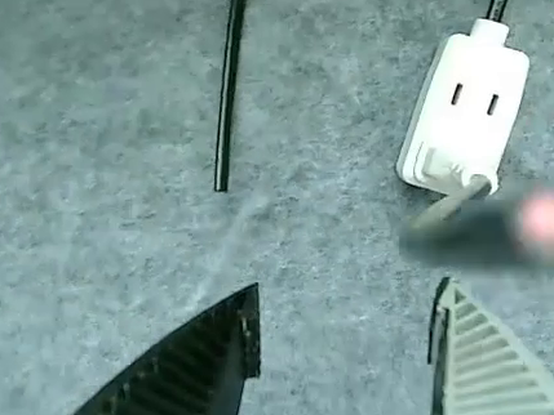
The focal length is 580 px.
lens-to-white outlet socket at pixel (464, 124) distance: 7.1 inches
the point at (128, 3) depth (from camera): 7.8 inches
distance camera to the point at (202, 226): 8.3 inches
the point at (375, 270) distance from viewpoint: 8.3 inches
